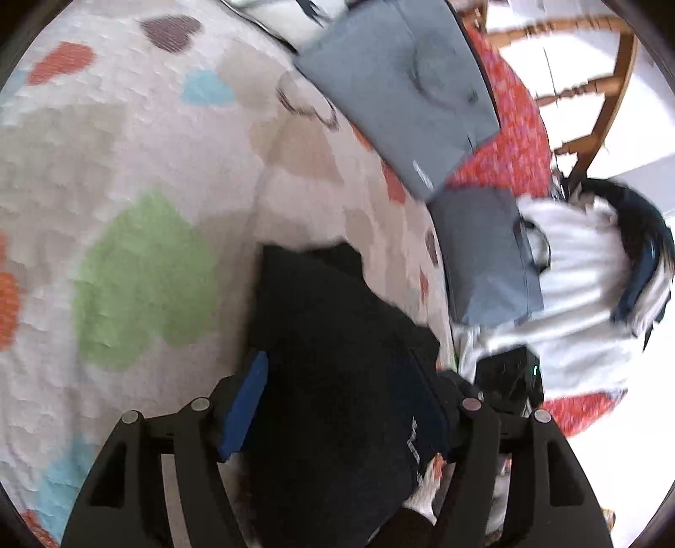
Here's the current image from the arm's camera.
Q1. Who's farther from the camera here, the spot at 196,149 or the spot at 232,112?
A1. The spot at 232,112 is deeper.

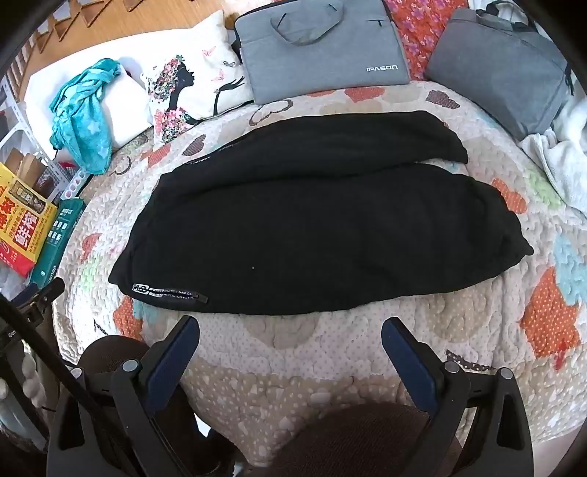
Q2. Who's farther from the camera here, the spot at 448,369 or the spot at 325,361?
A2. The spot at 325,361 is deeper.

